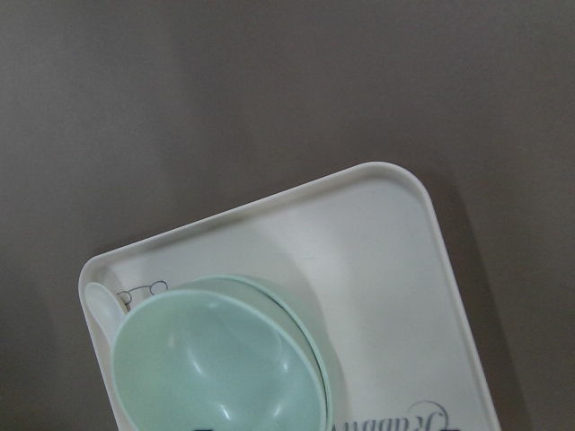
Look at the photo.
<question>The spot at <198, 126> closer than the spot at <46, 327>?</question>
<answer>Yes</answer>
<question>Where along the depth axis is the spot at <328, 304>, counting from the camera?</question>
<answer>About 283 mm from the camera.</answer>
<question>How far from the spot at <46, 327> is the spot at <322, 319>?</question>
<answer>About 286 mm apart.</answer>
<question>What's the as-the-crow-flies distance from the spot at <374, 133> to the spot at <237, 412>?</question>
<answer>They're about 211 mm apart.</answer>
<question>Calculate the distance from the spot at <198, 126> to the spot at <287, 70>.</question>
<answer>roughly 80 mm</answer>
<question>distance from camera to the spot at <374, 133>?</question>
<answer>That's 262 mm.</answer>
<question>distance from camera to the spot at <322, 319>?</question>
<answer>Roughly 285 mm from the viewpoint.</answer>
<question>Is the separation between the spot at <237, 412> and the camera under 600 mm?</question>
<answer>Yes</answer>
